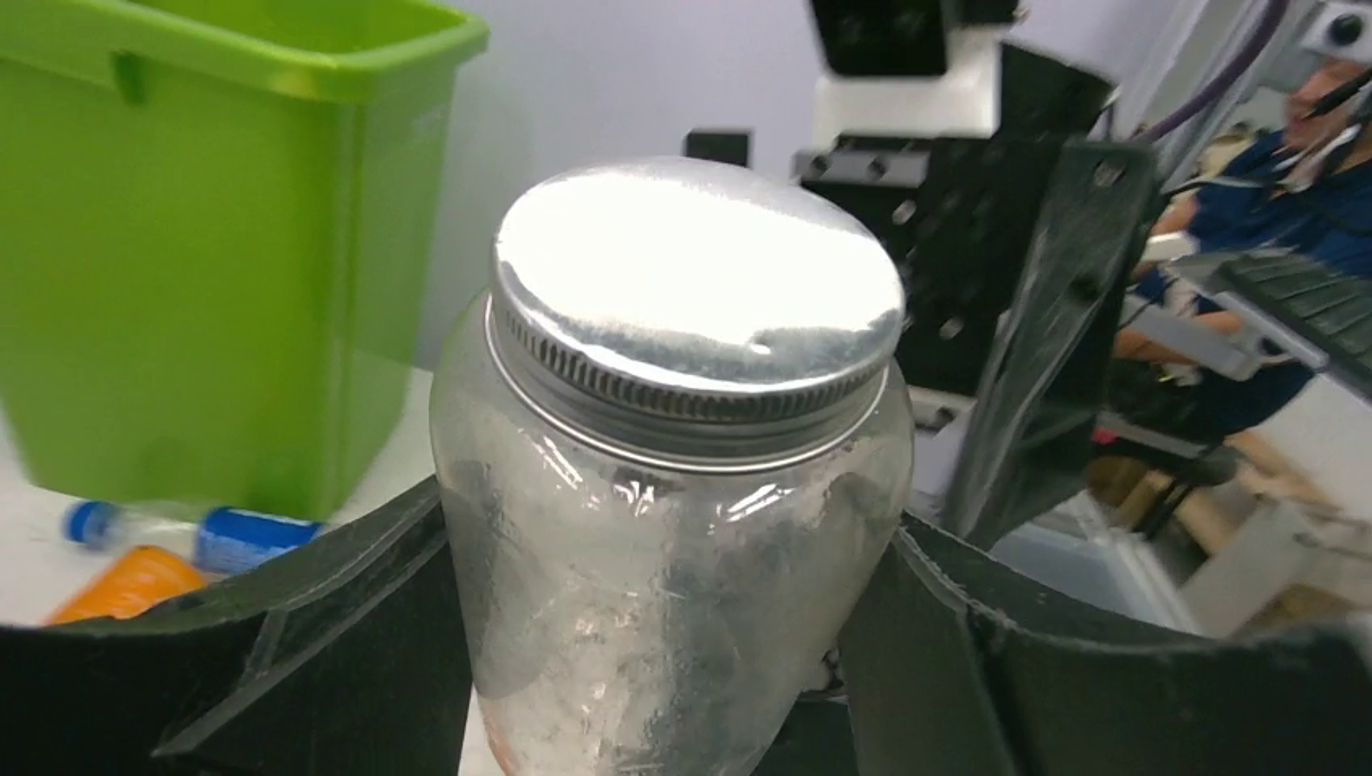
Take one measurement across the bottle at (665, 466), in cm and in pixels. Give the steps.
Physical size ≈ 6.2 cm
Endpoints: (437, 466), (910, 466)
Size in pixels = 910 − 437 = 473 px
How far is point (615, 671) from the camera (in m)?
0.10
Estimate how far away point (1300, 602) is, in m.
1.91
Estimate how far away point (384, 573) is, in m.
0.09
